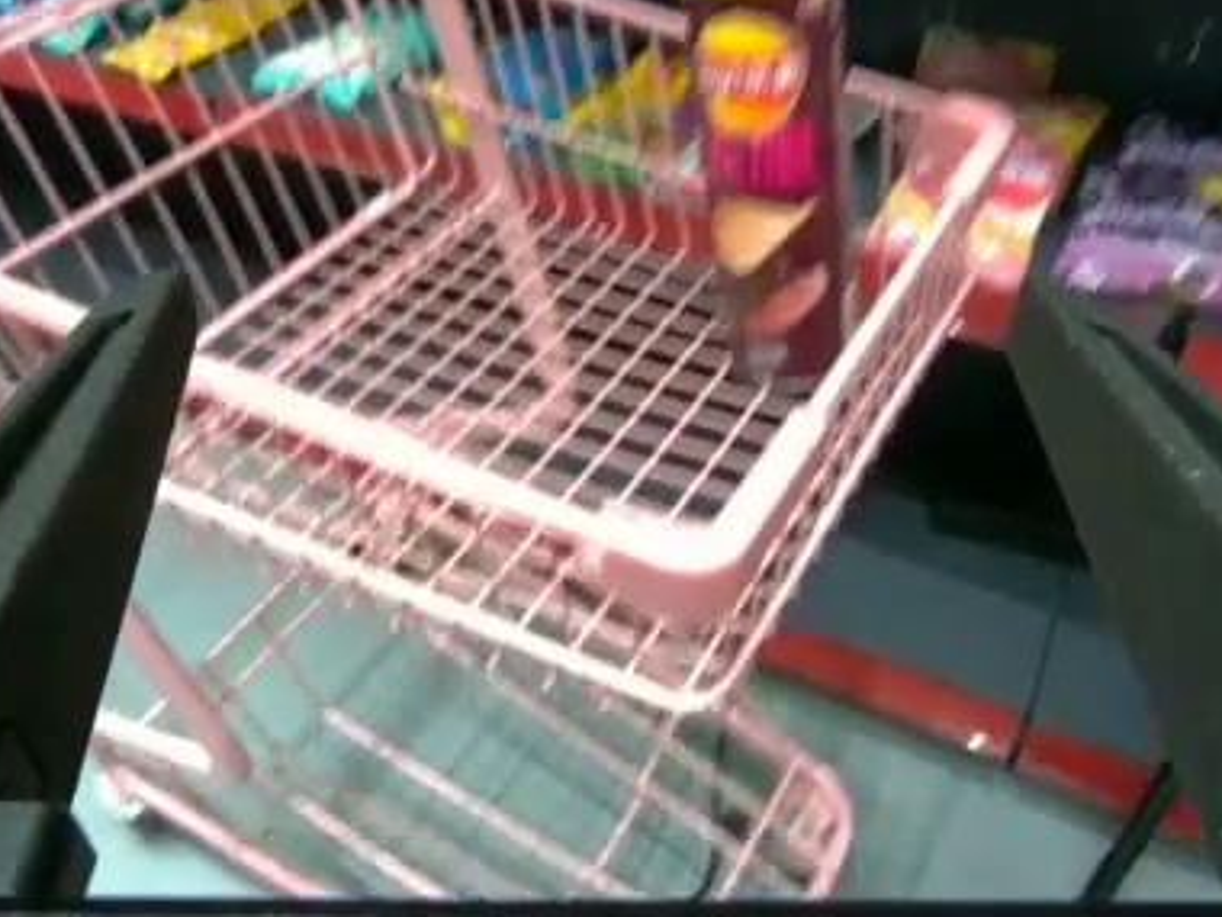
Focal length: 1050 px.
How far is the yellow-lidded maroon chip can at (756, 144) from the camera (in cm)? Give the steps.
True size ≈ 6.0 cm
Opposite edges: (702, 146), (847, 143)
Apparent size = √((847 - 702)² + (146 - 143)²) = 145 px
Distance = focal length · true size / apparent size = 1050 · 6.0 / 145 = 43.4 cm
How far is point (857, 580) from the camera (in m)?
1.007
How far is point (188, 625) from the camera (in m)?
1.147
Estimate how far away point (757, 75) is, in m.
0.422
